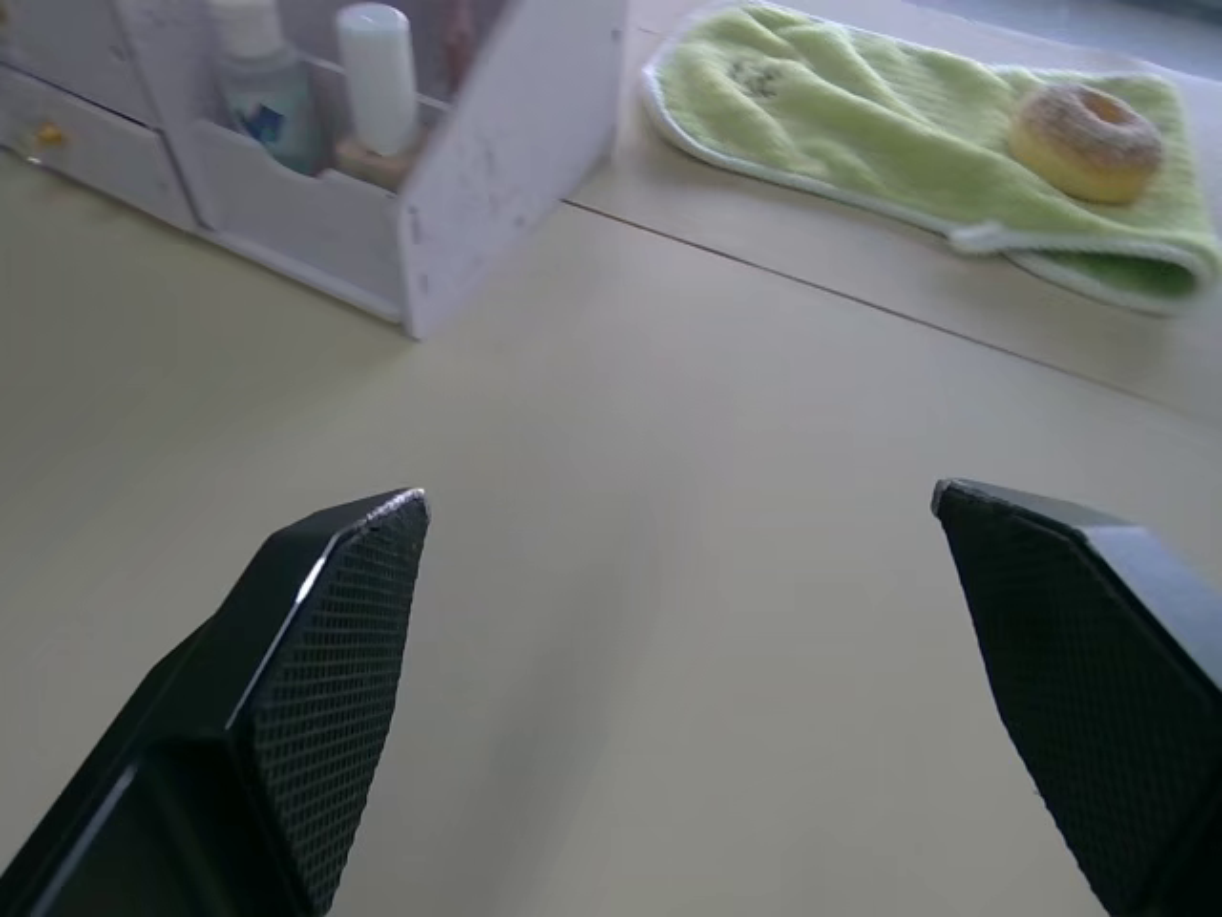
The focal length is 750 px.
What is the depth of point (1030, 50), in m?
0.555
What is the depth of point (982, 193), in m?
0.399
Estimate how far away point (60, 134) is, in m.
0.331
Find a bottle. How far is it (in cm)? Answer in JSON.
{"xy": [264, 77], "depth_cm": 27.9}
